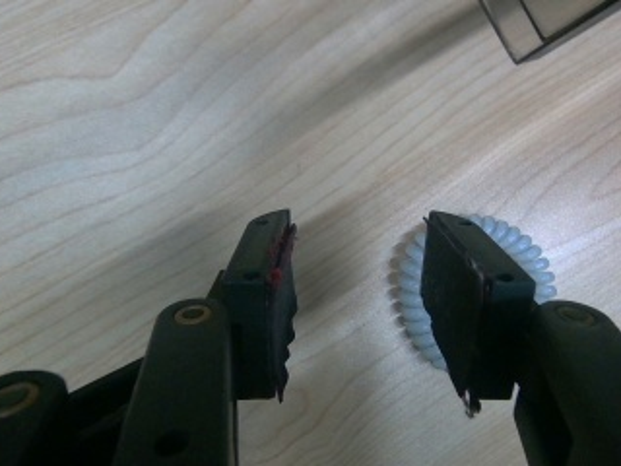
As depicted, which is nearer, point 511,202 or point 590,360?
point 590,360

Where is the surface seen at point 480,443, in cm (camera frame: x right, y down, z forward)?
(5.7, 7.0, 13.8)

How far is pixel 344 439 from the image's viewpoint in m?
0.14

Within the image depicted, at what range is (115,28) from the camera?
5.37 inches

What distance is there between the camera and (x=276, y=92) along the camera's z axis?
13.9 cm

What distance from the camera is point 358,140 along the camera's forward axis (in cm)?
14.1

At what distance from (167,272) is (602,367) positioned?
11.5cm

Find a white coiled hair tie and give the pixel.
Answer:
(517, 249)

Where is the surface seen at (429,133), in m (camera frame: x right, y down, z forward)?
(0.041, -0.034, 0.143)

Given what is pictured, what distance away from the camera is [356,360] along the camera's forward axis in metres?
0.14

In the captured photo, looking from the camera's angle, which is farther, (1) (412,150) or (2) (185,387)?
(1) (412,150)

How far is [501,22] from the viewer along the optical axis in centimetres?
7.7

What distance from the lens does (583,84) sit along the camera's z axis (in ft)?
0.49

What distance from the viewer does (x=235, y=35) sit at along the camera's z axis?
139mm

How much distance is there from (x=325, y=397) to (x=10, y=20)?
155 millimetres

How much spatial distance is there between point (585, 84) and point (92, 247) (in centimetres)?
17.8

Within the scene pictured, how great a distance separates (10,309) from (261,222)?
8.8 centimetres
